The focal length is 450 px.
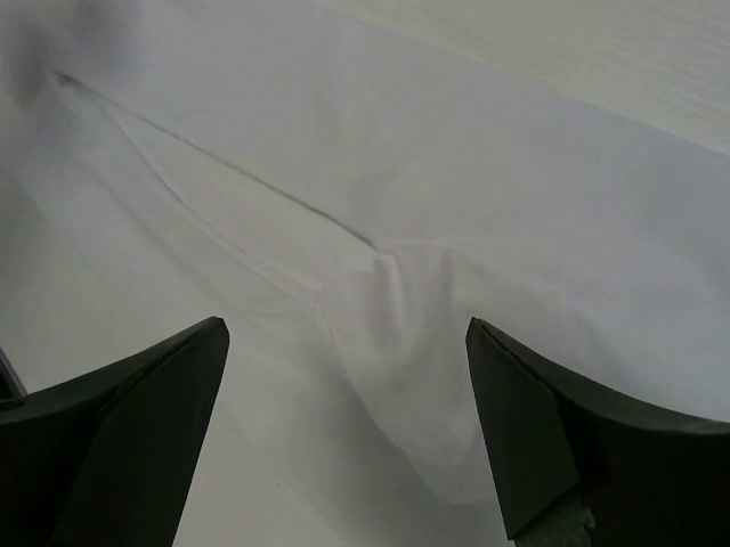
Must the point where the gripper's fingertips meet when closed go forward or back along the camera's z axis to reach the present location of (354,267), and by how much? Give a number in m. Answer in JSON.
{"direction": "forward", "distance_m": 0.087}

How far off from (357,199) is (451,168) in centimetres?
5.2

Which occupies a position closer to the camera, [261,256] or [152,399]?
[152,399]

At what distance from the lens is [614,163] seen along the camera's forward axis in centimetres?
18.4

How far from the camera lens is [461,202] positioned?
0.212m

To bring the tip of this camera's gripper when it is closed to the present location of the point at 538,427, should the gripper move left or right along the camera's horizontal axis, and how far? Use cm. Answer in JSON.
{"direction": "right", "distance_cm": 4.2}

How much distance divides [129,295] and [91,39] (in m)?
0.217

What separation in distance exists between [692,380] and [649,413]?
0.394ft

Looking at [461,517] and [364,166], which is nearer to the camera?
[461,517]

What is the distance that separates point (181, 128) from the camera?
30.3 centimetres

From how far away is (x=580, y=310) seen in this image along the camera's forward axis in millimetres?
186

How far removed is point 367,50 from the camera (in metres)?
0.241

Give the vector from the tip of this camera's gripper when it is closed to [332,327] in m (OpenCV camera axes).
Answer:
(-0.011, 0.009, 0.090)

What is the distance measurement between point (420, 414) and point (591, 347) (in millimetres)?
83

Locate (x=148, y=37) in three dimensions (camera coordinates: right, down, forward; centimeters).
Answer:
(-16.0, -18.0, 32.6)

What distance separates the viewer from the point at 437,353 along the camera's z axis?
213mm

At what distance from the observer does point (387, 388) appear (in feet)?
0.732

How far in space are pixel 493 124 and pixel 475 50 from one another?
3.9 cm

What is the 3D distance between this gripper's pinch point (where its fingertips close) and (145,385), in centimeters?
6.9

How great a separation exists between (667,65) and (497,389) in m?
0.156

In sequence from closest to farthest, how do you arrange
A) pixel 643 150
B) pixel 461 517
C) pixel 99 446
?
pixel 99 446 → pixel 643 150 → pixel 461 517

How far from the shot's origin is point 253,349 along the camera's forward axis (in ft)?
0.861

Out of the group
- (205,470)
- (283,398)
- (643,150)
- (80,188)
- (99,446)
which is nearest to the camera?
(99,446)

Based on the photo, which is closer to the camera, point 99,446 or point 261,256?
point 99,446

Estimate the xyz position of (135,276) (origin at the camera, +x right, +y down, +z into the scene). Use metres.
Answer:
(-0.163, -0.003, 0.315)

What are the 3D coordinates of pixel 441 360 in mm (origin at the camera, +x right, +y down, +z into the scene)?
(36, 38, 211)

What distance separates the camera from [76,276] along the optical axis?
346mm
